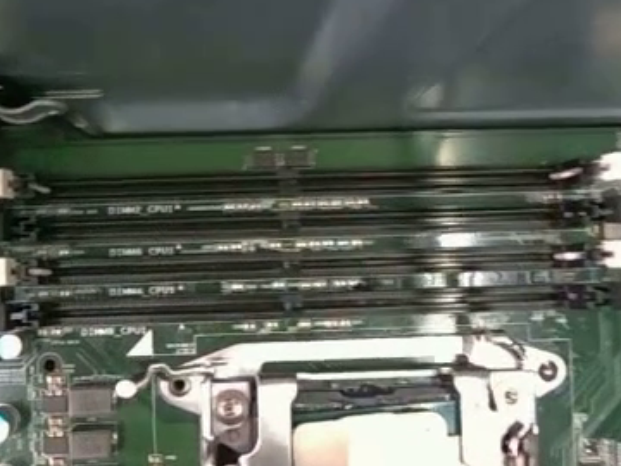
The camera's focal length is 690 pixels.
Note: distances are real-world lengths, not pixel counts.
The segment joining the point at (33, 138) and the point at (418, 69) has a length of 9 cm.
Between the point at (537, 6) and the point at (349, 339), the one lying at greater depth is the point at (349, 339).
Measured from the camera, the closer of the point at (554, 425) and the point at (418, 69) is the point at (418, 69).
